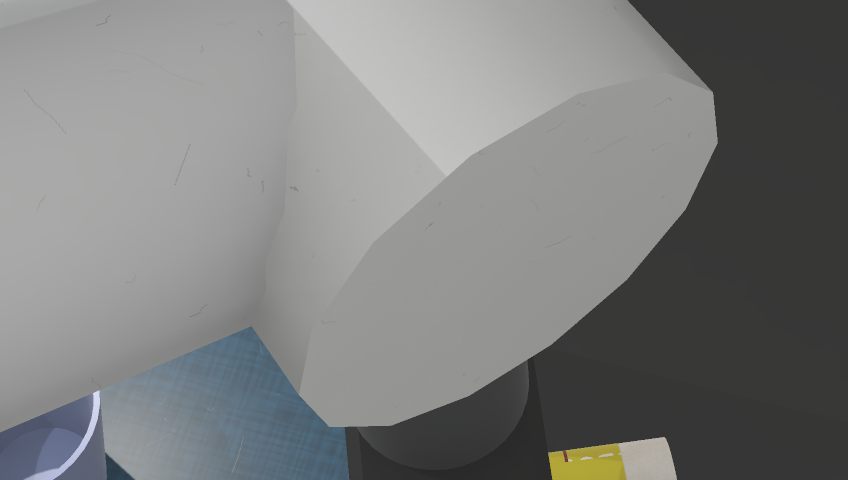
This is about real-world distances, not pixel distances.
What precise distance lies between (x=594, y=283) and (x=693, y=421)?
1.24 metres

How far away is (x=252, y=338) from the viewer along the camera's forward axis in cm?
87.8

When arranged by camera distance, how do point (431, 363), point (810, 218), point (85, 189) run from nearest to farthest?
point (85, 189) < point (431, 363) < point (810, 218)

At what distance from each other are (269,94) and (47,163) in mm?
36

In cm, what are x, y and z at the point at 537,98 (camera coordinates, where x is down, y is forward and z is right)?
(-2.1, 23.5, 1.7)

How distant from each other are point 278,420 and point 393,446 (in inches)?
18.70

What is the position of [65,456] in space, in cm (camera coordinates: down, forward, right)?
(11.3, 84.0, -18.7)

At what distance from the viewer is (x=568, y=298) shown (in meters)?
0.29

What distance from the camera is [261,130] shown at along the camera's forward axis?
0.788 feet

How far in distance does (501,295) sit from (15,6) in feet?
0.31

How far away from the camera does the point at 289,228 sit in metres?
0.24

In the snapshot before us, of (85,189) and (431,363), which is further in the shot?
(431,363)

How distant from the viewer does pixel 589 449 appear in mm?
502

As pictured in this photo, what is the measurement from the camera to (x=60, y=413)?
83.6cm

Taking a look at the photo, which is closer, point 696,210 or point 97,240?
point 97,240

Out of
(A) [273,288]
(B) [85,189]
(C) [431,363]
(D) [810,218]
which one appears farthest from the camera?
(D) [810,218]

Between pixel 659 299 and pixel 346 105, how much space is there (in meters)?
1.36

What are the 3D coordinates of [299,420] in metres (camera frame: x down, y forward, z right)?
(0.096, 0.853, -0.066)

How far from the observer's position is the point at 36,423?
33.23 inches

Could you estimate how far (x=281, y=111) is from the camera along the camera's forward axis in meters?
0.24

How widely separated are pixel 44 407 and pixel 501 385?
0.15 m

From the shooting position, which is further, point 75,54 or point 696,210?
point 696,210

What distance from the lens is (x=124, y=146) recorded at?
0.751ft
